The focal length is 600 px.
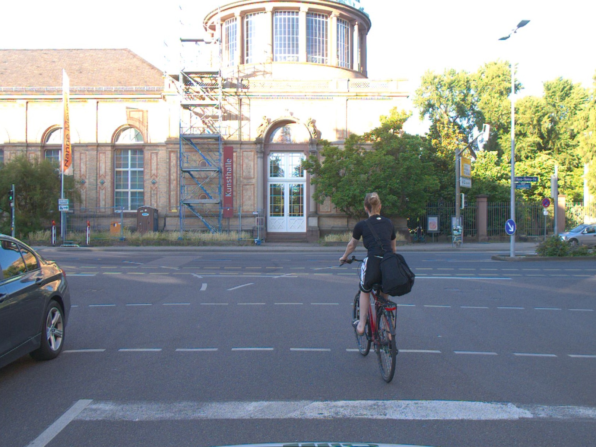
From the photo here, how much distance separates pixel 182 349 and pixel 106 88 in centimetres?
3843

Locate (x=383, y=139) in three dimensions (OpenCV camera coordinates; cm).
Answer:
(532, -497, 3730)

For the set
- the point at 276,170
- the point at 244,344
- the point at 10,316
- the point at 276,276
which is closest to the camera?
the point at 10,316

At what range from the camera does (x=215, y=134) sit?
40.8m

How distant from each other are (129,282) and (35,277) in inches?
364

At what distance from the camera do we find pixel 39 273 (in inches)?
268

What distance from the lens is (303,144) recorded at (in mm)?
40839

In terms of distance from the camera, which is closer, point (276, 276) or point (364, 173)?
point (276, 276)

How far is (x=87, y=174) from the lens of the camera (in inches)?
1643

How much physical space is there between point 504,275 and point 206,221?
26.0 meters

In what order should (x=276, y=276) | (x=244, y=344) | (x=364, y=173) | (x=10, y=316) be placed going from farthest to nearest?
(x=364, y=173) → (x=276, y=276) → (x=244, y=344) → (x=10, y=316)

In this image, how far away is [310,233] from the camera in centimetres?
4013

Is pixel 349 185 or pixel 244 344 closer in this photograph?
pixel 244 344

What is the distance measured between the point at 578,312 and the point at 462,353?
16.0 ft

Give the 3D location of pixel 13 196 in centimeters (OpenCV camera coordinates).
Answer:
(-1673, -152, 3541)

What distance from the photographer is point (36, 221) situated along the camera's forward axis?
37.8 m

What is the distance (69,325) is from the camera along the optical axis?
7331mm

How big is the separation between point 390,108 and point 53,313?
36.4 m

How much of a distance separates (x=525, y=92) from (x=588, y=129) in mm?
26729

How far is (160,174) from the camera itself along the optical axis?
41.5 m

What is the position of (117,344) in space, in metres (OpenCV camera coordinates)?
(-2.30, 1.47, 7.68)

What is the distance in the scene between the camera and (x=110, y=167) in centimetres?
4173
